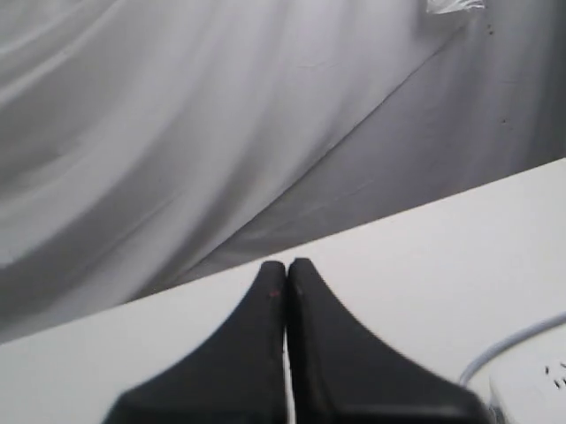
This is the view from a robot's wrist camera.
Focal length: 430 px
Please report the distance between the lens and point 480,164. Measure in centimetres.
About 130.5 cm
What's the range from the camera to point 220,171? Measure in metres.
About 1.116 m
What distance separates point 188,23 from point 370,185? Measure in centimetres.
About 65.1 cm
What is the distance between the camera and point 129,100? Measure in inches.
About 40.7 in
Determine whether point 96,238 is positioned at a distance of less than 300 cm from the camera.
Yep
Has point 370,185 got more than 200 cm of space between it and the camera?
Nope
